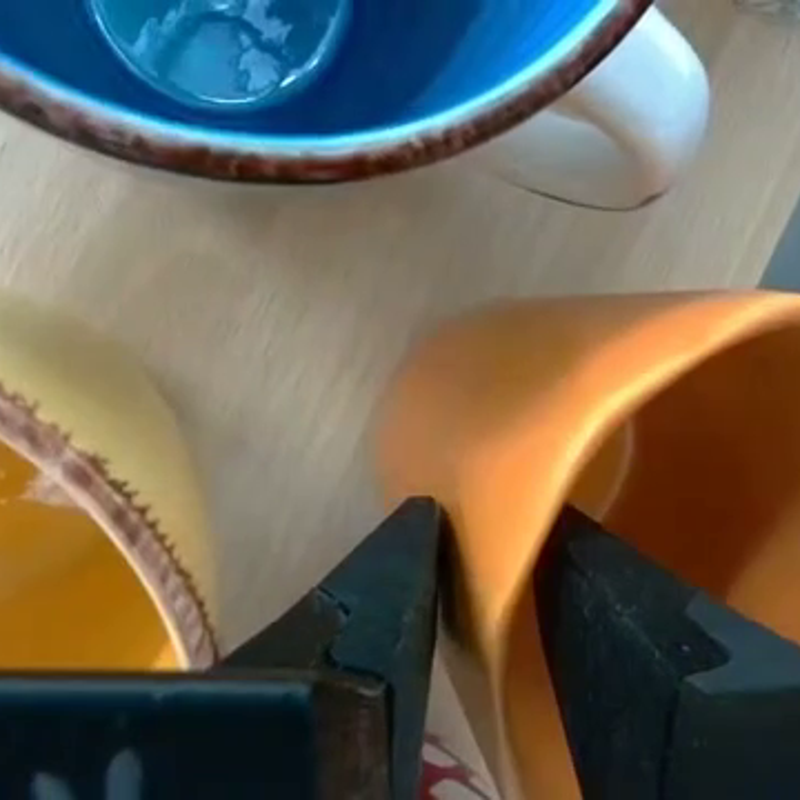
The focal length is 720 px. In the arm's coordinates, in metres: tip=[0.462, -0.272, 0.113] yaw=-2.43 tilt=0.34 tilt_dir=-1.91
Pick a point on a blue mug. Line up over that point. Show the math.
Blue mug: at (247, 81)
Spot straight below the gripper: (405, 451)
Error right in the picture: about -0.029 m
Error up in the picture: about 0.079 m
Picture right, in the arm's axes = (cos(yaw), sin(yaw)) = (cos(-2.43), sin(-2.43)) = (-0.757, -0.653)
Picture up, in the arm's axes = (-sin(yaw), cos(yaw)) = (0.653, -0.757)
Move = error right * picture right + error up * picture up = -0.029 * (-0.757, -0.653) + 0.079 * (0.653, -0.757) = (0.074, -0.041) m
Goal = tip + move = (0.462, -0.272) + (0.074, -0.041) = (0.536, -0.313) m
Distance to move = sqrt(0.074^2 + (-0.041)^2) = 0.085 m
Lined up before the move (within 0.02 m)? 0.085 >= 0.02, so no
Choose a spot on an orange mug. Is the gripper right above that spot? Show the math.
Orange mug: at (758, 481)
Spot straight below the gripper: (405, 451)
Error right in the picture: about 0.057 m
Error up in the picture: about 0.001 m
Picture right, in the arm's axes = (cos(yaw), sin(yaw)) = (cos(-2.43), sin(-2.43)) = (-0.757, -0.653)
Picture up, in the arm's axes = (-sin(yaw), cos(yaw)) = (0.653, -0.757)
Move = error right * picture right + error up * picture up = 0.057 * (-0.757, -0.653) + 0.001 * (0.653, -0.757) = (-0.042, -0.038) m
Goal = tip + move = (0.462, -0.272) + (-0.042, -0.038) = (0.420, -0.310) m
Distance to move = sqrt((-0.042)^2 + (-0.038)^2) = 0.057 m
Lined up (within 0.02 m)? 0.057 >= 0.02, so no
